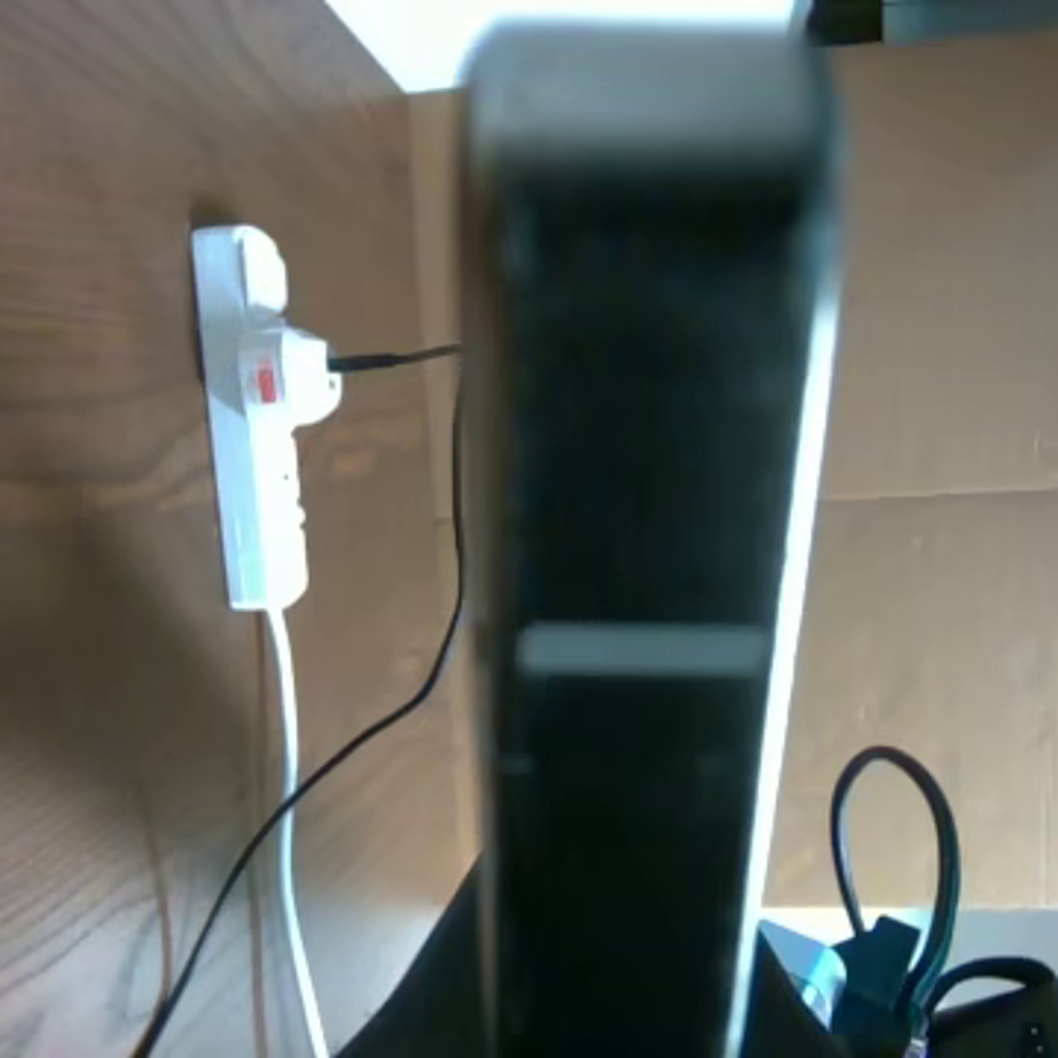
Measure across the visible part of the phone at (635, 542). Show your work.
Actual size: about 1.6 cm
Opposite edges: (483, 542), (800, 542)
Size in the image = 800 - 483 = 317 px
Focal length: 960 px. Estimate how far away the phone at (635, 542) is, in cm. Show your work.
Distance = focal length * actual size / size in the image = 960 * 1.6 / 317 = 4.8 cm
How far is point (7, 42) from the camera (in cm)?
36.6
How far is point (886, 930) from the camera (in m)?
0.231
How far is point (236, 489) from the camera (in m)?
0.523
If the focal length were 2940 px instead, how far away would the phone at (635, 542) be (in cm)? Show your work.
Distance = focal length * actual size / size in the image = 2940 * 1.6 / 317 = 14.8 cm
